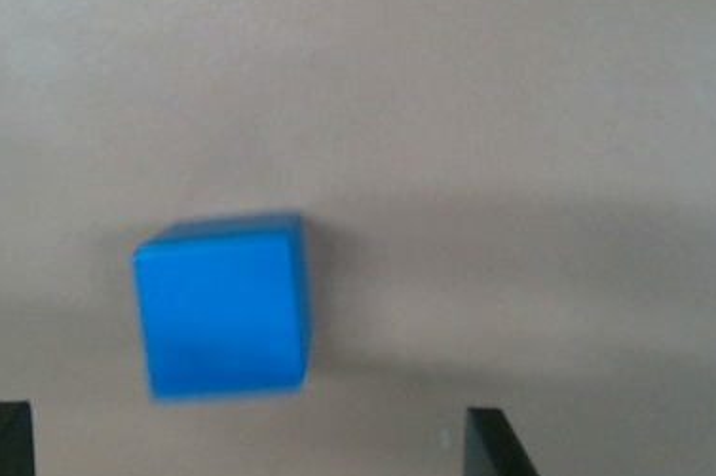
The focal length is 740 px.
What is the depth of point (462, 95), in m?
0.264
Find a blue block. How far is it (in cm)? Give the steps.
Position in the image: (221, 287)
Edge pixels: (141, 312), (305, 299)
Apparent size = sqrt((305 - 141)^2 + (312 - 299)^2) = 165 px
True size ≈ 5.1 cm
Depth = focal length * true size / apparent size = 740 * 5.1 / 165 = 22.9 cm
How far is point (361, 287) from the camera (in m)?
0.272
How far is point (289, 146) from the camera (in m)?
0.269
